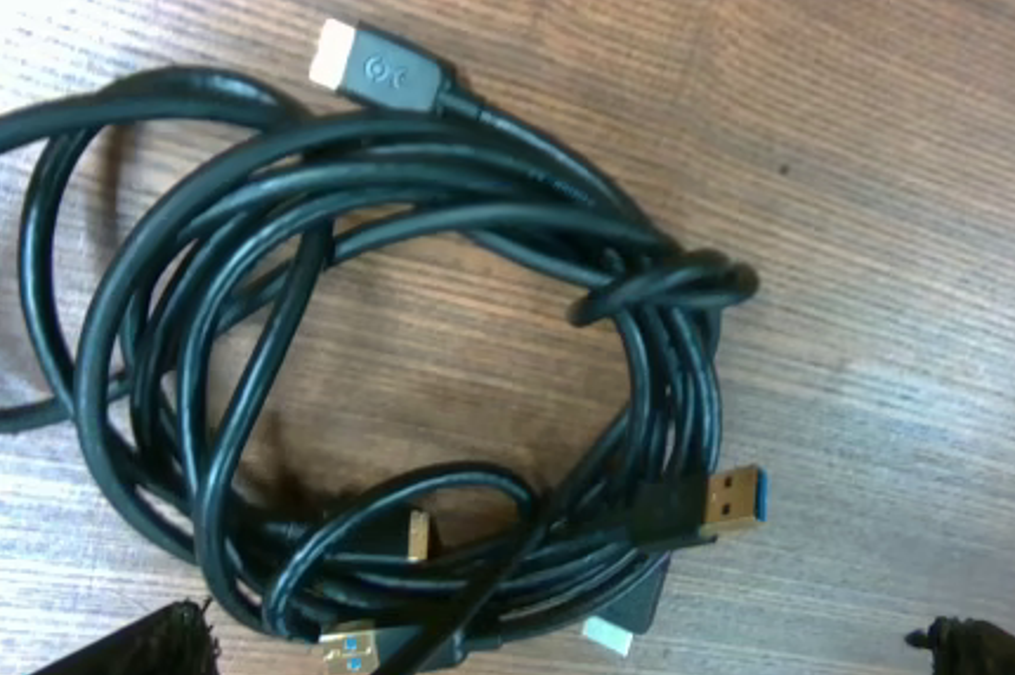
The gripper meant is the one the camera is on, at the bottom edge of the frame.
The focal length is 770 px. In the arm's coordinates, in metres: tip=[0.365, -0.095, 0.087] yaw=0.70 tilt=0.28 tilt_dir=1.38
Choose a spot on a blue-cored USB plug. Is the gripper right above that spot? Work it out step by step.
Blue-cored USB plug: at (730, 503)
Spot straight below the gripper: (496, 406)
Error right in the image ≈ 0.044 m
Error up in the image ≈ -0.010 m
Image right, in the arm's axes = (cos(yaw), sin(yaw)) = (cos(0.70), sin(0.70)) = (0.765, 0.644)
Image up, in the arm's axes = (-sin(yaw), cos(yaw)) = (-0.644, 0.765)
Move = error right · image right + error up · image up = 0.044 · (0.765, 0.644) + (-0.010) · (-0.644, 0.765) = (0.040, 0.021) m
Goal = tip + move = (0.365, -0.095) + (0.040, 0.021) = (0.405, -0.074) m
Distance to move = √(0.040² + 0.021²) = 0.045 m
Lined up (within 0.02 m)? 0.045 ≥ 0.02, so no
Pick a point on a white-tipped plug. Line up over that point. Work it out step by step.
White-tipped plug: at (364, 60)
Spot straight below the gripper: (496, 406)
Error right in the image ≈ -0.027 m
Error up in the image ≈ 0.079 m
Image right, in the arm's axes = (cos(yaw), sin(yaw)) = (cos(0.70), sin(0.70)) = (0.765, 0.644)
Image up, in the arm's axes = (-sin(yaw), cos(yaw)) = (-0.644, 0.765)
Move = error right · image right + error up · image up = -0.027 · (0.765, 0.644) + 0.079 · (-0.644, 0.765) = (-0.072, 0.043) m
Goal = tip + move = (0.365, -0.095) + (-0.072, 0.043) = (0.293, -0.052) m
Distance to move = √((-0.072)² + 0.043²) = 0.084 m
Lined up to begin with (within 0.02 m)? 0.084 ≥ 0.02, so no
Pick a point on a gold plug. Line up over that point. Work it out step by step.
Gold plug: at (357, 647)
Spot straight below the gripper: (496, 406)
Error right in the image ≈ -0.035 m
Error up in the image ≈ -0.050 m
Image right, in the arm's axes = (cos(yaw), sin(yaw)) = (cos(0.70), sin(0.70)) = (0.765, 0.644)
Image up, in the arm's axes = (-sin(yaw), cos(yaw)) = (-0.644, 0.765)
Move = error right · image right + error up · image up = -0.035 · (0.765, 0.644) + (-0.050) · (-0.644, 0.765) = (0.005, -0.061) m
Goal = tip + move = (0.365, -0.095) + (0.005, -0.061) = (0.370, -0.156) m
Distance to move = √(0.005² + (-0.061)²) = 0.061 m
Lined up to begin with (within 0.02 m)? 0.061 ≥ 0.02, so no
